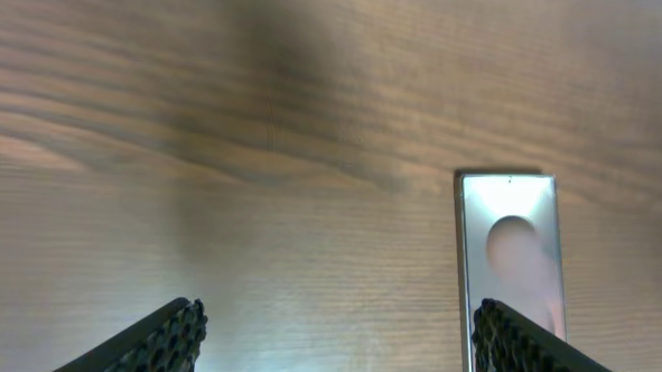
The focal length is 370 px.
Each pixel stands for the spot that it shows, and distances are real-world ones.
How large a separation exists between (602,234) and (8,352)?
0.375 metres

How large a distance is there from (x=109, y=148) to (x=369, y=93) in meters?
0.149

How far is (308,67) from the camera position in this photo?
8.74 inches

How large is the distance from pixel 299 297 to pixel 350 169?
0.263 feet

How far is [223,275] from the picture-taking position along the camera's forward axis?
0.641ft

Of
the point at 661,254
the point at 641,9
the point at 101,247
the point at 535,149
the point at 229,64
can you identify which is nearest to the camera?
the point at 101,247

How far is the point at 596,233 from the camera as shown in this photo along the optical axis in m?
0.273

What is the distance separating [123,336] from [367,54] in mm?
209

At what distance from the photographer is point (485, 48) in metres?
0.262

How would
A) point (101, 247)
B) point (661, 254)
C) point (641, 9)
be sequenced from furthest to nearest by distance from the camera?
point (641, 9), point (661, 254), point (101, 247)

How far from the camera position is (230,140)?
20.4 cm

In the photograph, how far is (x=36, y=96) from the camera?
18.1cm

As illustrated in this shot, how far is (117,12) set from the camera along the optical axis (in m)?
0.196

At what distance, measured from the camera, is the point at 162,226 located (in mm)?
190

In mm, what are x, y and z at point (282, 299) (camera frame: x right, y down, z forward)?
(-27, 63, 202)

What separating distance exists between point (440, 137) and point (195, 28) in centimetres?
16.3

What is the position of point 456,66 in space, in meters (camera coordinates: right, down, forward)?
(0.088, -0.083, 0.253)

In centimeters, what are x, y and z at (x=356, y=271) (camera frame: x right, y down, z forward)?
(1.5, 5.1, 21.6)

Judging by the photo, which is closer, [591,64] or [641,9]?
[591,64]

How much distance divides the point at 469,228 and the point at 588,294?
120 mm

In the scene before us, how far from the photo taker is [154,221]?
0.620ft

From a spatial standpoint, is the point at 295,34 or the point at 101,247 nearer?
the point at 101,247

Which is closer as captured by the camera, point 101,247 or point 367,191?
point 101,247
